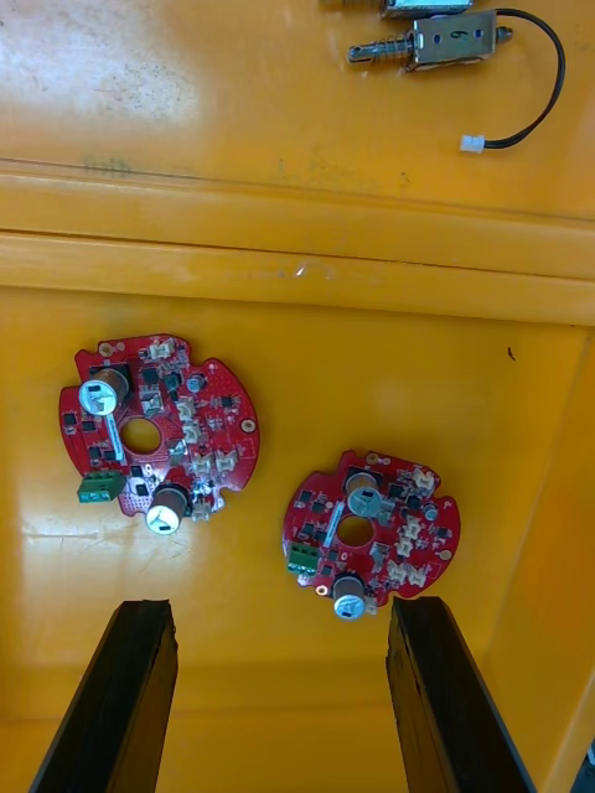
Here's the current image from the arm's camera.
To push the green terminal block near (99, 486) off the nearer of the photo's left and right edges, which side of it do I poke, left or right?
Answer:
right
If the wrist turned the camera toward the round red circuit board near (412, 538), would it be turning right or left?
Answer:
right
